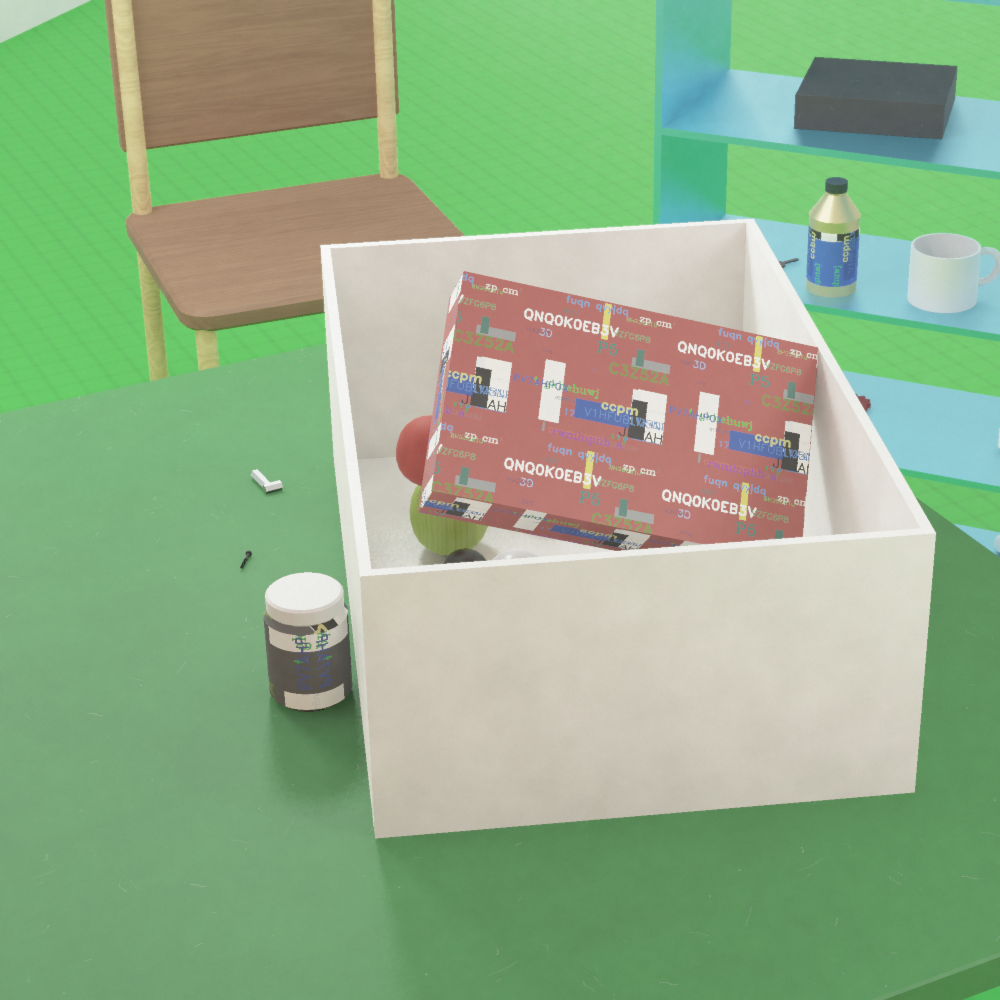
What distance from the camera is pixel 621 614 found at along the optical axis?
1.58 meters

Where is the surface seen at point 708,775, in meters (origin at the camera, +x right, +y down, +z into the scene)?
(0.152, 0.200, 1.651)

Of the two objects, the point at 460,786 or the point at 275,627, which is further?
the point at 275,627

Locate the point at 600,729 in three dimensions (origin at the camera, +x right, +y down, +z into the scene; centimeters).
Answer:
(7.2, 16.4, 162.1)

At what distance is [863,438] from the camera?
172.2 cm

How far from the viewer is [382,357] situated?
6.935 ft

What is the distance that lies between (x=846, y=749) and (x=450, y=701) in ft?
0.97

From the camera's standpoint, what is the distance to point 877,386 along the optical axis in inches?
129.70

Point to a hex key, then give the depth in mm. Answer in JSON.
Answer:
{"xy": [266, 483], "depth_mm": 2111}

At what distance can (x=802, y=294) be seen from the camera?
3048 millimetres

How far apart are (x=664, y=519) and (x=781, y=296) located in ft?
0.99

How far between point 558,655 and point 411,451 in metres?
0.39

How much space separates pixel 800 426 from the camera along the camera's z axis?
5.967ft

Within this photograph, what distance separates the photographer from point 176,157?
4878 mm

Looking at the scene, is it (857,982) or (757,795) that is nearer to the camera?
(857,982)

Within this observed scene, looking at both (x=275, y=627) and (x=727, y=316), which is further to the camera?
(x=727, y=316)

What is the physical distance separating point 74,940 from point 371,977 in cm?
21.0

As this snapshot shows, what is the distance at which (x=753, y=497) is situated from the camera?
179.0 cm
